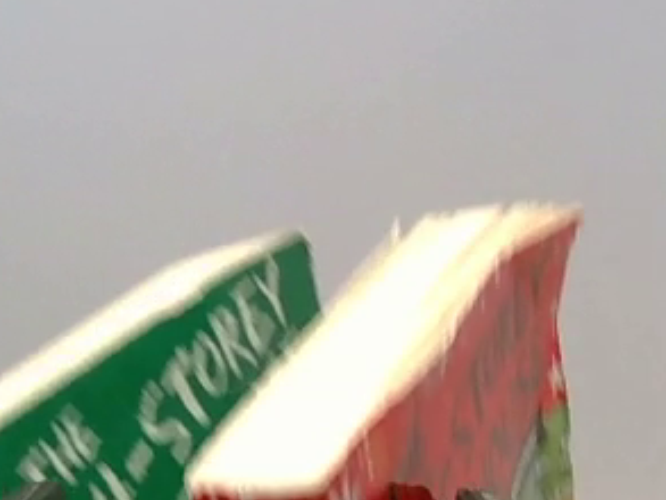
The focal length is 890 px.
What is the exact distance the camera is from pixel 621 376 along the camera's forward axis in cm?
46.2

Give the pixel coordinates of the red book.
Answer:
(385, 423)

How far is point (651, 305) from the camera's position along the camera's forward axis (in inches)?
17.85

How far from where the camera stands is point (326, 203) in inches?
17.70

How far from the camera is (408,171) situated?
0.445 m

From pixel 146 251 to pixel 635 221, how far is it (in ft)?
0.807

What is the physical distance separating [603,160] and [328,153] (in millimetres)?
133

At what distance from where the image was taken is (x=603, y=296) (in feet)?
1.489

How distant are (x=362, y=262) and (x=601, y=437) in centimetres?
16.0

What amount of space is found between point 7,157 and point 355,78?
0.587 feet

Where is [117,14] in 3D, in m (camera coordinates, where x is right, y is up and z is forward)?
(-0.103, 0.110, 0.433)

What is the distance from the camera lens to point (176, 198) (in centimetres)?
45.2

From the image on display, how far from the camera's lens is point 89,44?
437 millimetres

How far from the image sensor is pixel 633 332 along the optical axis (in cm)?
45.7

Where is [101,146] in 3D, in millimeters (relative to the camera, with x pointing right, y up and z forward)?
(-116, 51, 448)
